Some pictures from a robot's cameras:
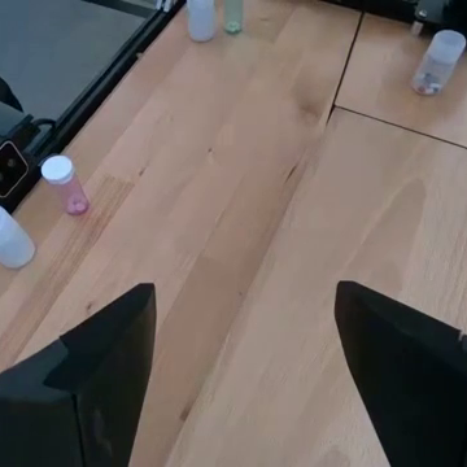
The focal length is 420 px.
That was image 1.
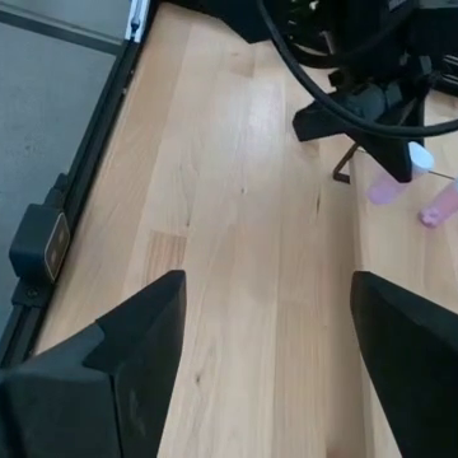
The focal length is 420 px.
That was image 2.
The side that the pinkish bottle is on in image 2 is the right.
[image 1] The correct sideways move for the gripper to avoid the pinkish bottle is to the right.
